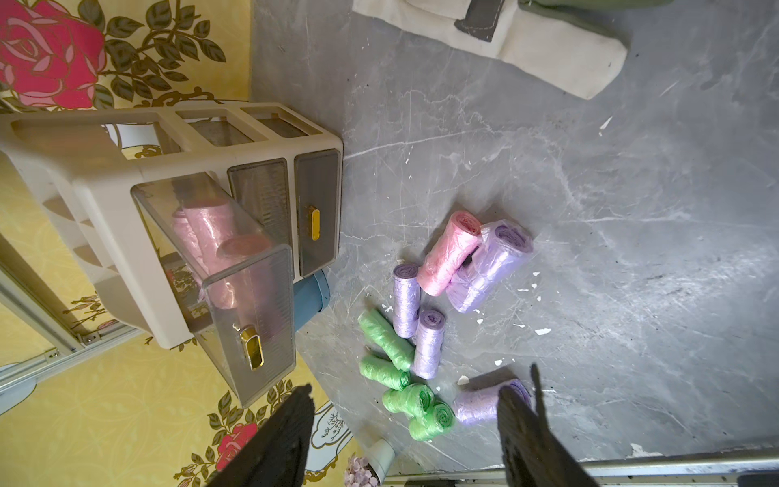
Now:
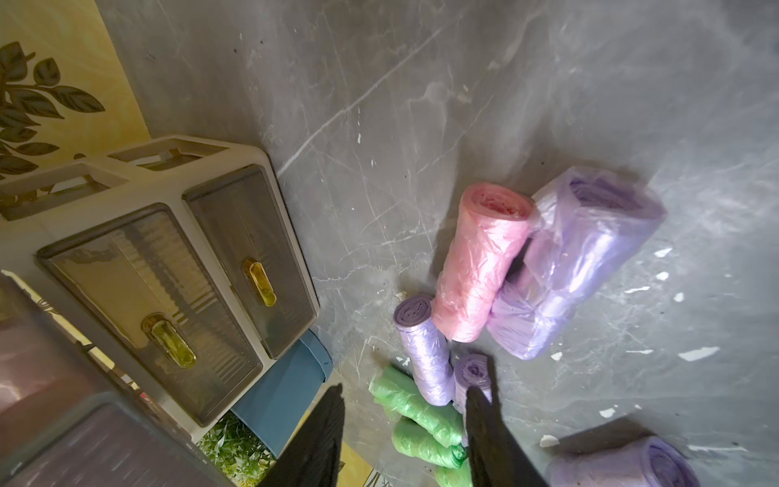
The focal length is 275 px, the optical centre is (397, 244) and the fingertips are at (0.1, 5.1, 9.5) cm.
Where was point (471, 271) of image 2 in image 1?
[445, 254]
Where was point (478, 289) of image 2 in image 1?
[446, 265]
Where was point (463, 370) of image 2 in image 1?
[425, 316]
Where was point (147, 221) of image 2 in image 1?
[275, 166]
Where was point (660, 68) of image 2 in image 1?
[546, 190]
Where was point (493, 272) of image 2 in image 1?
[456, 258]
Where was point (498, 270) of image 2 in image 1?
[459, 257]
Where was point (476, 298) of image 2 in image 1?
[444, 269]
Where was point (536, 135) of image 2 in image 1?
[495, 198]
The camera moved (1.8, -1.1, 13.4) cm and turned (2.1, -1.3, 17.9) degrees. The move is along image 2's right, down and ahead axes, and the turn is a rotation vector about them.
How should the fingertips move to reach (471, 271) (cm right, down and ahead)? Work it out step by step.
In image 1: (445, 254)
Lens distortion: small
Corrected for the turn = (445, 254) rotated by (-2.1, 1.3, -17.9) degrees = (454, 248)
Disparity in y = 248 - 271 = -23 px
Pixels from centre = 248 - 244 = 4 px
Depth = (focal length * move down - pixels from centre * move ahead) / disparity = (275 * (-1.1) - 4 * 13.4) / (-23) = (-302.5 - 53.6) / (-23) = -356.1 / (-23) = 15.5 cm
Right of the camera = (x - centre x) * depth / focal length = (471 - 397) * 15.5 / 275 = 4.2 cm
Down from the camera = (y - centre y) * depth / focal length = (271 - 244) * 15.5 / 275 = 1.5 cm
Offset = (right, down, depth) - fingertips = (4.2, 1.5, 15.5) - (0.1, 5.1, 9.5) = (4.1, -3.6, 6.0) cm
Between the fingers? no
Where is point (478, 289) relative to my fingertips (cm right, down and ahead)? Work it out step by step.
In image 1: (446, 265)
Lens distortion: small
Corrected for the turn = (446, 265) rotated by (-2.1, 1.3, -17.9) degrees = (458, 258)
Disparity in y = 258 - 289 = -31 px
Pixels from centre = 258 - 244 = 14 px
Depth = (focal length * move down - pixels from centre * move ahead) / disparity = (275 * (-1.1) - 14 * 13.4) / (-31) = (-302.5 - 187.6) / (-31) = -490.1 / (-31) = 15.8 cm
Right of the camera: about 4.6 cm
Down from the camera: about 2.4 cm
Offset = (right, down, depth) - fingertips = (4.6, 2.4, 15.8) - (0.1, 5.1, 9.5) = (4.5, -2.7, 6.3) cm
Between the fingers? no
